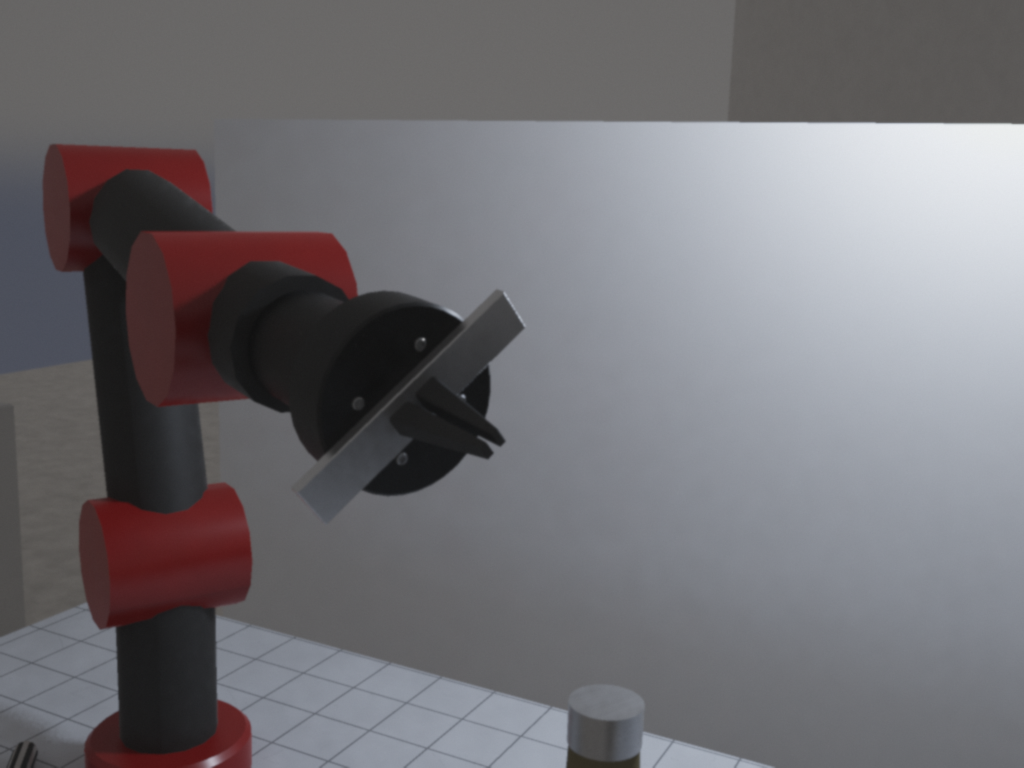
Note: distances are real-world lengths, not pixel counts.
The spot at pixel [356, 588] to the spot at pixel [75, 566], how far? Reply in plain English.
Approximately 2.023 m.
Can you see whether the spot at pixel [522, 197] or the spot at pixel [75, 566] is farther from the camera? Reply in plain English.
My answer is the spot at pixel [75, 566].
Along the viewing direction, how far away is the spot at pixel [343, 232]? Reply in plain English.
I'd estimate 1.136 m.
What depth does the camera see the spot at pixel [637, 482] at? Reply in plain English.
It's about 1.024 m away.
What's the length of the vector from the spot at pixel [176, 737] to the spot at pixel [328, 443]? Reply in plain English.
I get 0.432 m.
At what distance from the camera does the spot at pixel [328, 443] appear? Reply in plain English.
Maybe 0.417 m.
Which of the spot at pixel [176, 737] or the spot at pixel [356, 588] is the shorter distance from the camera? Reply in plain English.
The spot at pixel [176, 737] is closer to the camera.
